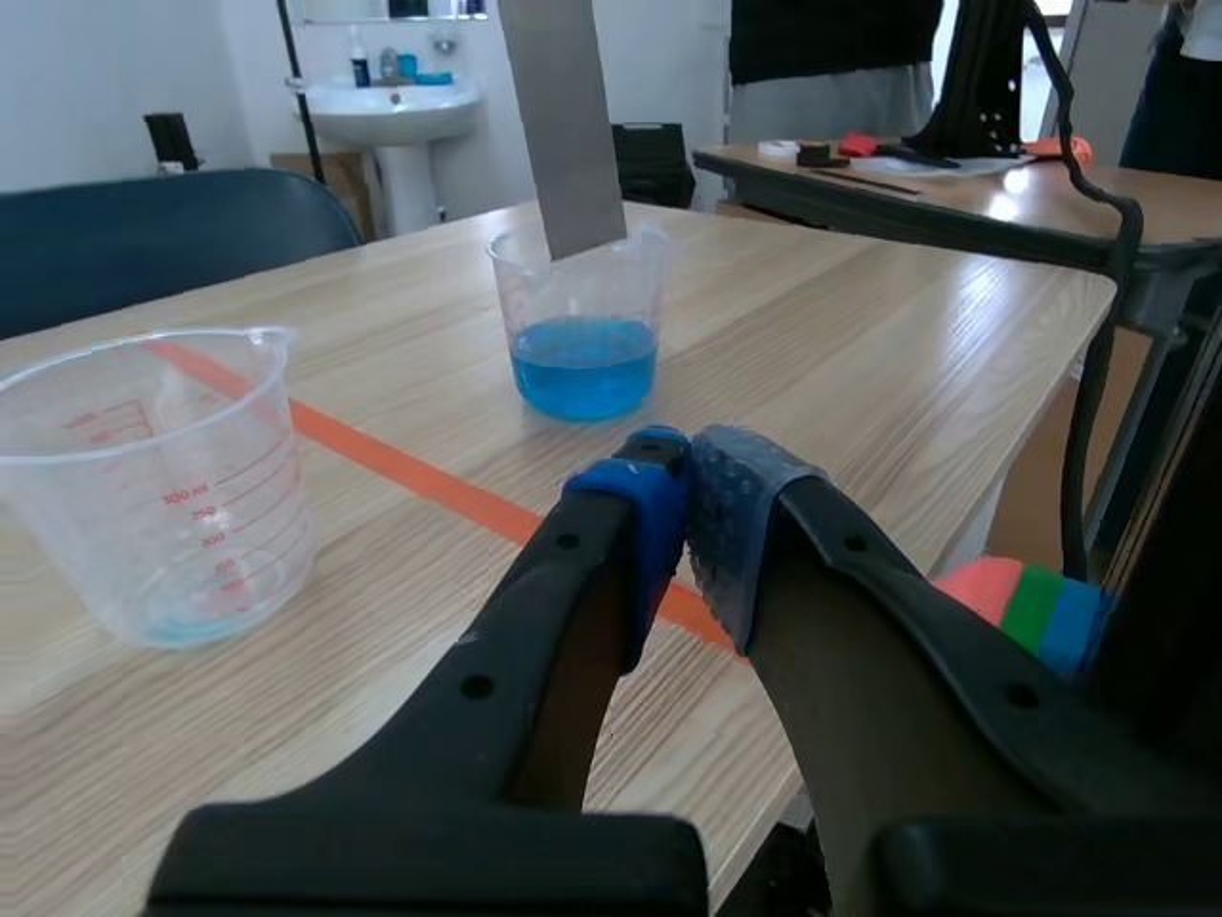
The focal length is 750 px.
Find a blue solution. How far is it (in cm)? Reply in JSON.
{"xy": [583, 367], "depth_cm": 37.5}
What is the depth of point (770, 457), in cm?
11.1
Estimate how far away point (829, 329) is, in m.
0.51
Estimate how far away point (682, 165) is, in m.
2.28
